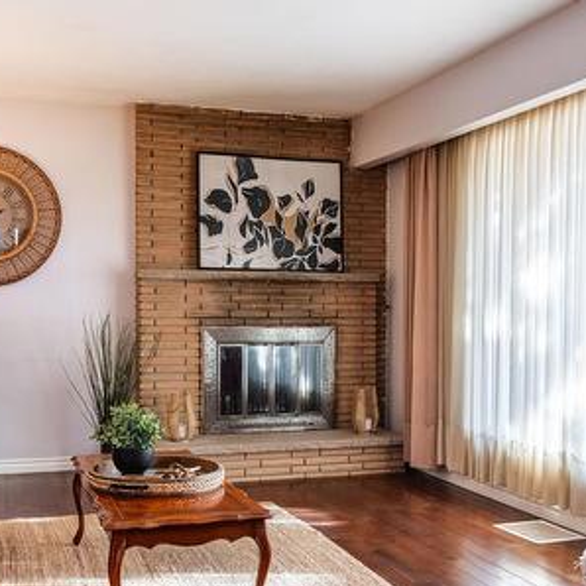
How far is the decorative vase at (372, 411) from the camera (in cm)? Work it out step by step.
Edges: (370, 386), (374, 431)
True size ≈ 35.1 cm
Size in pixels = sqrt((374 - 370)^2 + (431 - 386)^2) = 45 px
Focal length ≈ 780 px
Depth = focal length * true size / size in pixels = 780 * 35.1 / 45 = 608.4 cm
